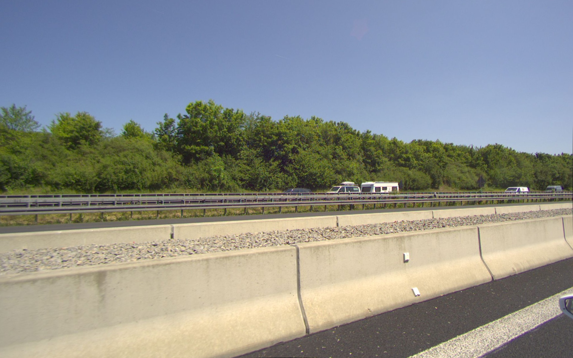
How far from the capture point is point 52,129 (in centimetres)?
3940

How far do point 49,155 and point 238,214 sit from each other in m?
30.7

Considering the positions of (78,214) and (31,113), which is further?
(31,113)

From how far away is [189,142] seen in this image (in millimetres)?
44047

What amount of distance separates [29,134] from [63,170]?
22.4 feet

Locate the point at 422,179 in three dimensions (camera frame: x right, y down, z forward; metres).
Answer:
(28.01, -0.32, 61.53)

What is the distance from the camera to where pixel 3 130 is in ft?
116

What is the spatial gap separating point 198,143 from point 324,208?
92.2ft

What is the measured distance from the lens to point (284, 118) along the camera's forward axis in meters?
49.0

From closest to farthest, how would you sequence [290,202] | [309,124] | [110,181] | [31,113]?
[290,202] < [110,181] < [31,113] < [309,124]

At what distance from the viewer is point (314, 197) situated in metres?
25.6

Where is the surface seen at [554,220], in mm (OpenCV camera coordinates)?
(5833, 841, 6462)

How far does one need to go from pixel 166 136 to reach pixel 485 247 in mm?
44412

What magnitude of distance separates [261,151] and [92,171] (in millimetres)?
22797

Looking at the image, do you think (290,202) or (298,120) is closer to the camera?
(290,202)

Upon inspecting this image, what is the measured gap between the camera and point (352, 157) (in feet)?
187

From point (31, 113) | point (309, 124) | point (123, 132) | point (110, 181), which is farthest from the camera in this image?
point (309, 124)

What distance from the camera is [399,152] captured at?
62.2m

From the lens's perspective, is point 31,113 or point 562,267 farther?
point 31,113

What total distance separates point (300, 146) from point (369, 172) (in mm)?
15669

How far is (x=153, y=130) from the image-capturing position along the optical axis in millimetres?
50191

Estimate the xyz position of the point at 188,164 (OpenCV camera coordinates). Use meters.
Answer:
(-14.32, -2.33, 42.03)

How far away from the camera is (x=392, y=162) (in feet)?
203
